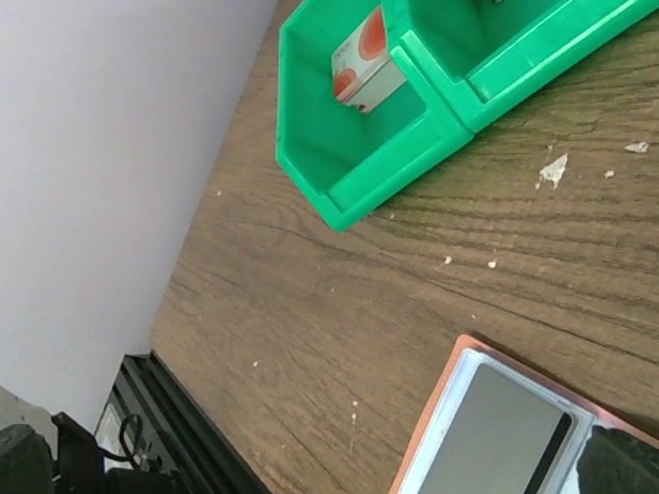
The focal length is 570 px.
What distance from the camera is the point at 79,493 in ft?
1.375

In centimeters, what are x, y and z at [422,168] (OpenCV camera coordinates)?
(5.6, -4.7, 34.7)

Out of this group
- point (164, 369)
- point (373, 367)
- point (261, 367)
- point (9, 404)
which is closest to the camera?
point (373, 367)

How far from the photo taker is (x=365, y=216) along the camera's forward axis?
0.425m

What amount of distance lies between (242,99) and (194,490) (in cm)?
45.9

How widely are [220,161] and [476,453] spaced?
52.5cm

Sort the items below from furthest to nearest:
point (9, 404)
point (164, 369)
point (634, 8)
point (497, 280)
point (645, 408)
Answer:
1. point (164, 369)
2. point (9, 404)
3. point (497, 280)
4. point (634, 8)
5. point (645, 408)

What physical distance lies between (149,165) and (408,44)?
0.511 m

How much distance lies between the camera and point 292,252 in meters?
0.494

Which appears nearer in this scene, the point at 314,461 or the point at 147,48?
the point at 314,461

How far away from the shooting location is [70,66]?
26.46 inches

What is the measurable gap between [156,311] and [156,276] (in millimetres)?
52

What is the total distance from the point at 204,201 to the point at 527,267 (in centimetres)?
48.6

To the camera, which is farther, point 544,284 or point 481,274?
point 481,274

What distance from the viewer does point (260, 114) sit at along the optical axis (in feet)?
2.145

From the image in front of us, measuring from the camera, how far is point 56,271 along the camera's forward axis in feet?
2.301

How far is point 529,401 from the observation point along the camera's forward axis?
0.847 ft

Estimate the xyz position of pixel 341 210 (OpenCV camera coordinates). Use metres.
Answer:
(0.008, -0.025, 0.386)

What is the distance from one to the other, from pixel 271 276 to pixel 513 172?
251 mm

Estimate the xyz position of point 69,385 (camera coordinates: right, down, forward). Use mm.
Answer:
(-347, 185, 739)

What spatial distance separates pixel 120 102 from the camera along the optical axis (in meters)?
0.708

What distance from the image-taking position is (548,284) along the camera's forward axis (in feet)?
0.933
